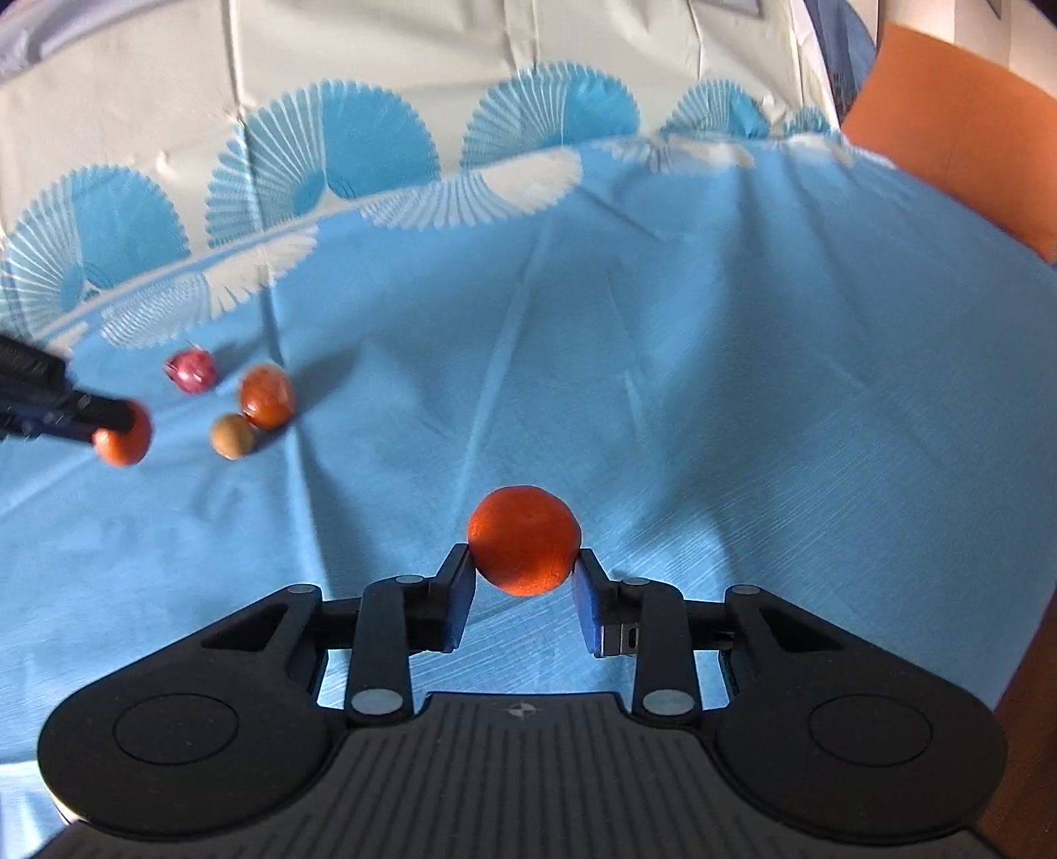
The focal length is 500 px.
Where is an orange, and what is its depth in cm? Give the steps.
Pixel: (522, 535)
Edge pixels: (474, 511), (571, 569)
Apparent span = √((571 − 474)² + (569 − 511)²) = 113 px
True span ≈ 3.0 cm
Depth = focal length × true span ÷ apparent span = 500 × 3.0 ÷ 113 = 13.3 cm
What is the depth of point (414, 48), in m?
0.40
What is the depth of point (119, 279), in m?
0.38
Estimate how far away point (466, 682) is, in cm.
15.4
